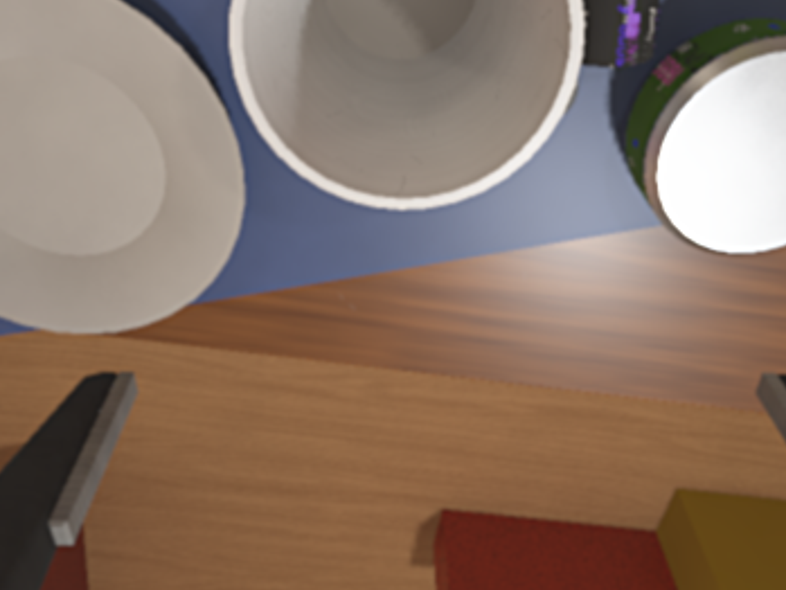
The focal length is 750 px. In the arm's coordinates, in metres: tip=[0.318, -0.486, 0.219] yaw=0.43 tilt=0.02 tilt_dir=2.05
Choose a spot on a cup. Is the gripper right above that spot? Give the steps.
Cup: at (406, 30)
Where the gripper would land: (417, 90)
Offset right in the image ≈ -0.004 m
Offset up in the image ≈ 0.014 m
Image right, in the arm's axes = (cos(yaw), sin(yaw)) = (cos(0.43), sin(0.43)) = (0.909, 0.417)
Image up, in the arm's axes = (-sin(yaw), cos(yaw)) = (-0.417, 0.909)
Move = offset right · image right + offset up · image up = -0.004 · (0.909, 0.417) + 0.014 · (-0.417, 0.909) = (-0.009, 0.011) m
New position = tip + move = (0.318, -0.486) + (-0.009, 0.011) = (0.309, -0.475) m
Distance to move = √((-0.009)² + 0.011²) = 0.014 m
Lined up (within 0.02 m)? 0.014 < 0.02, so yes
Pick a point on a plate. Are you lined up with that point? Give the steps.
Plate: at (39, 149)
Where the gripper would land: (417, 90)
Offset right in the image ≈ -0.150 m
Offset up in the image ≈ -0.034 m
Image right, in the arm's axes = (cos(yaw), sin(yaw)) = (cos(0.43), sin(0.43)) = (0.909, 0.417)
Image up, in the arm's axes = (-sin(yaw), cos(yaw)) = (-0.417, 0.909)
Move = offset right · image right + offset up · image up = -0.150 · (0.909, 0.417) + (-0.034) · (-0.417, 0.909) = (-0.122, -0.093) m
New position = tip + move = (0.318, -0.486) + (-0.122, -0.093) = (0.196, -0.579) m
Distance to move = √((-0.122)² + (-0.093)²) = 0.153 m
Lined up (within 0.02 m)? 0.153 ≥ 0.02, so no
